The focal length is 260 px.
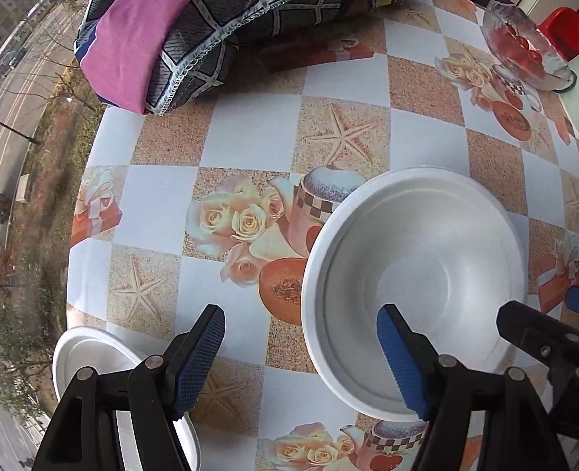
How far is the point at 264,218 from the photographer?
6.44 inches

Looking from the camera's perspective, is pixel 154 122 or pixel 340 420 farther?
pixel 154 122

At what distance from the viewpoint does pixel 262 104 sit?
0.176 meters

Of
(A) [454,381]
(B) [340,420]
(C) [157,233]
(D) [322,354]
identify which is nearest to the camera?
(A) [454,381]

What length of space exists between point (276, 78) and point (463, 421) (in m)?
0.224

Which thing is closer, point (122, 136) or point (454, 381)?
point (454, 381)

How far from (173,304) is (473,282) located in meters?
0.200

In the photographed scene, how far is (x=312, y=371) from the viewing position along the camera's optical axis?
0.148m

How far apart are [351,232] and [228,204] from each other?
3.33 inches

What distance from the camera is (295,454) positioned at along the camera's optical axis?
140 mm

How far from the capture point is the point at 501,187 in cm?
15.3

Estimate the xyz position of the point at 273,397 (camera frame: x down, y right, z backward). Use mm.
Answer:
(106, -11, -148)

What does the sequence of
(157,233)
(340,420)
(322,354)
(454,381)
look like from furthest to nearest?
(157,233) → (340,420) → (322,354) → (454,381)

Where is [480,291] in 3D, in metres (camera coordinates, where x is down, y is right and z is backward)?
(0.034, 0.119, -0.129)

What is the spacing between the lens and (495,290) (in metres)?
0.117

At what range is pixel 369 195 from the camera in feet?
0.370

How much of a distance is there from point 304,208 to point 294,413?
0.446 feet

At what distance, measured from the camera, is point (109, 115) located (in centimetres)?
18.9

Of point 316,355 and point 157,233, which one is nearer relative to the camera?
point 316,355

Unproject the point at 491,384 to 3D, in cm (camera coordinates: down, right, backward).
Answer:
(4.8, 6.5, -5.5)

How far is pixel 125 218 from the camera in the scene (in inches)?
6.77

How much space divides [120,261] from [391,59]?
273 mm
